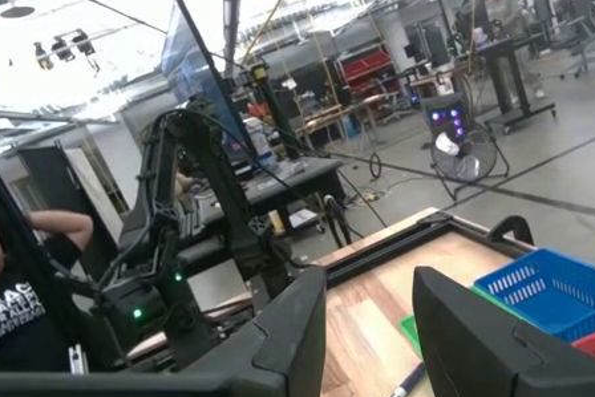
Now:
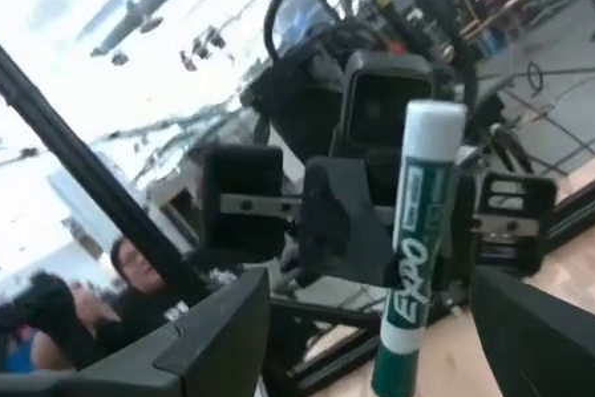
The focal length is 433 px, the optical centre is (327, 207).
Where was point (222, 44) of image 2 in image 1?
[89, 51]
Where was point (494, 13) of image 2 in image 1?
[355, 104]
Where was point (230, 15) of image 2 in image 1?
[107, 28]
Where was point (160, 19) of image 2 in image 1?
[29, 9]
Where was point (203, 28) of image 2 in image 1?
[71, 29]
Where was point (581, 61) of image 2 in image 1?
[409, 163]
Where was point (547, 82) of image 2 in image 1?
[383, 173]
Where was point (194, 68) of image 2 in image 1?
[49, 66]
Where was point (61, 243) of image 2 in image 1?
out of view
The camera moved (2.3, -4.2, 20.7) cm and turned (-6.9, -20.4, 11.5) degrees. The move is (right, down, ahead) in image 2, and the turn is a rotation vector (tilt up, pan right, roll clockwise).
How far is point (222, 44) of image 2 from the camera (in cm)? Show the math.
Same point in image 1: (89, 51)
Lens distortion: small
With the camera's turn undone = (89, 51) rotated by (6.9, 20.4, -11.5) degrees = (229, 46)
Parallax in x = 229 - 222 = 7 px, too small to triangulate
Estimated depth ≈ 374.0 cm
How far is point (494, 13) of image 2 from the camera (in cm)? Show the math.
Same point in image 1: (355, 104)
Lens distortion: small
With the camera's turn undone = (355, 104) rotated by (6.9, 20.4, -11.5) degrees = (494, 15)
Parallax in y = 15 - 13 = 2 px, too small to triangulate
Estimated depth ≈ 373.7 cm
